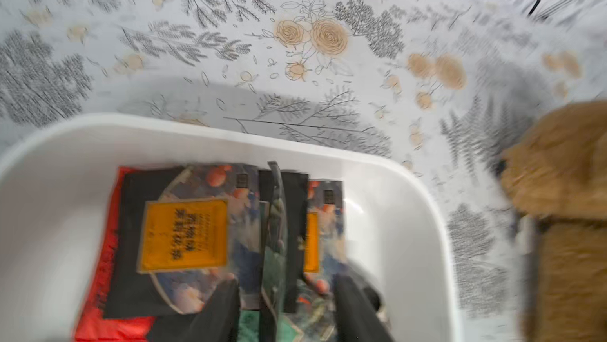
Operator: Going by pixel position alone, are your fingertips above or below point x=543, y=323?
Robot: Above
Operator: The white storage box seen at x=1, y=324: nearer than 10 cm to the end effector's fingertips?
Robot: No
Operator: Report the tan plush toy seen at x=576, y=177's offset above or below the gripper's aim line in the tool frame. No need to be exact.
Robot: 4 cm down
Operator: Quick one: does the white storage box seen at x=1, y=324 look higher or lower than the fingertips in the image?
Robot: Lower
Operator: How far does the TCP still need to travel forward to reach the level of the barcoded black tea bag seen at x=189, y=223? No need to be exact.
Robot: 6 cm
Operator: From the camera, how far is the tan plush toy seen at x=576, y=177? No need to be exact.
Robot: 22 cm
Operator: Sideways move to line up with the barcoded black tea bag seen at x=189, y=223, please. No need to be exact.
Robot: 5 cm to the left
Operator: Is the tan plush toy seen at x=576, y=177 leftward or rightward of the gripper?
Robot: Right
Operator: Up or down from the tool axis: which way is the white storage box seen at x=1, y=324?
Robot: Down
